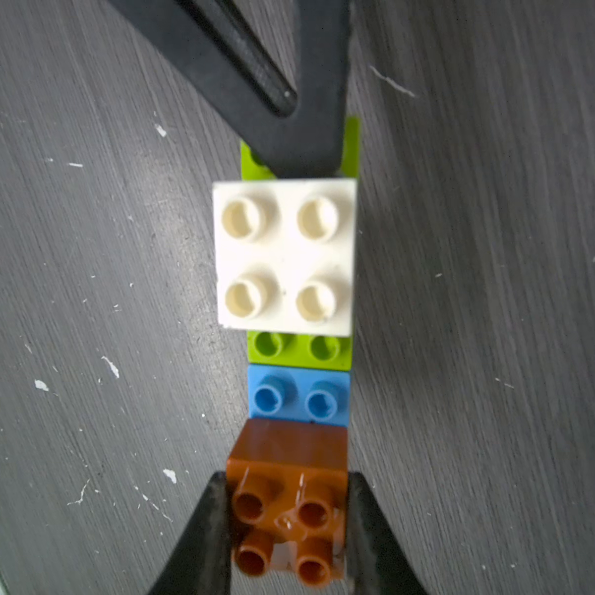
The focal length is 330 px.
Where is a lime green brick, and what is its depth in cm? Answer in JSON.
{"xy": [314, 352], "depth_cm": 9.1}
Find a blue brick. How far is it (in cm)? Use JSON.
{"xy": [288, 393], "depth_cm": 9.7}
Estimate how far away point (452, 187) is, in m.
0.147
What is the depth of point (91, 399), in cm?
21.5
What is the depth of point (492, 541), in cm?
17.5
